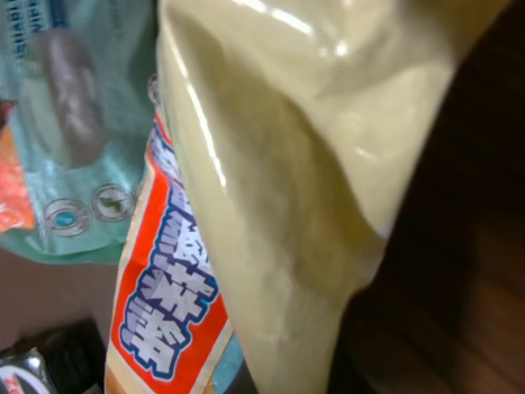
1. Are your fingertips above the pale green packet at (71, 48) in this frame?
No.
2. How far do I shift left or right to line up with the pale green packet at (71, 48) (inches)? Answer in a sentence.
Lining my fingers up with the pale green packet at (71, 48) takes a sideways move of 2.8 inches left.
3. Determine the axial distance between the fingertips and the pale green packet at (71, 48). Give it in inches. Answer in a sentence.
Measured along the approach axis, the fingertips are short of the pale green packet at (71, 48) by 2.3 inches.
